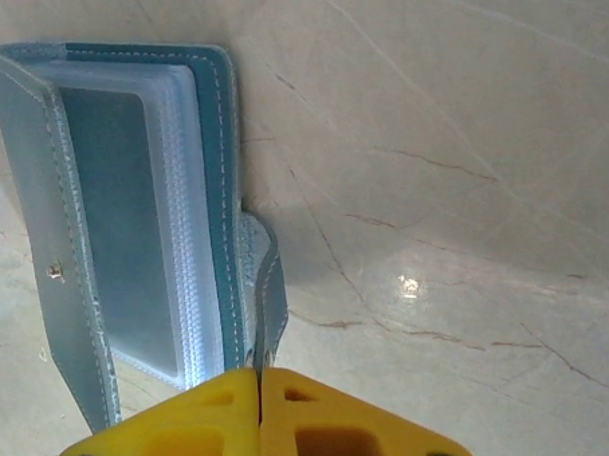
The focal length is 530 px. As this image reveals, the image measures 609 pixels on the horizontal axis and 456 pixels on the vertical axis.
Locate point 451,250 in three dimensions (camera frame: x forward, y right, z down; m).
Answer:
(0.113, 0.030, 0.004)

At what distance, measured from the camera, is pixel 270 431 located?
7.0 centimetres

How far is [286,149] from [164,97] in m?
0.030

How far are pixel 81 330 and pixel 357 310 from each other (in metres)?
0.073

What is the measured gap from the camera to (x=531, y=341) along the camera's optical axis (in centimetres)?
11.3

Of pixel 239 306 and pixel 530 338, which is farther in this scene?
pixel 239 306

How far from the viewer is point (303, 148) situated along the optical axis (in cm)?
11.9

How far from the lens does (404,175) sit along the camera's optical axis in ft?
0.364

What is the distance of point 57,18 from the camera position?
140mm

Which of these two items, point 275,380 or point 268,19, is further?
point 268,19

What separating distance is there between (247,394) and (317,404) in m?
0.011

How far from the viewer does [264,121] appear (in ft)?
0.399

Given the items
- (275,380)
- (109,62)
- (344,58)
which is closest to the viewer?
(275,380)

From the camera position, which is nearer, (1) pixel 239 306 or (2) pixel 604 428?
(2) pixel 604 428

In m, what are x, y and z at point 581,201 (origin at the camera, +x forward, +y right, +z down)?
(0.097, 0.048, -0.005)

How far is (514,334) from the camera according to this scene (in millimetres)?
114

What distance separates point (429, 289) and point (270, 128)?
0.051m

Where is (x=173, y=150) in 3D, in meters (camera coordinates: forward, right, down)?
(0.114, -0.029, -0.017)

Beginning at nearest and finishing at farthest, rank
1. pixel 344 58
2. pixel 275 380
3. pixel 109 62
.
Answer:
1. pixel 275 380
2. pixel 344 58
3. pixel 109 62

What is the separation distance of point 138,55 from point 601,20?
9.7 centimetres

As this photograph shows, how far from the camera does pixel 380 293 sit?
0.413 ft

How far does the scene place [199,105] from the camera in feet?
0.381
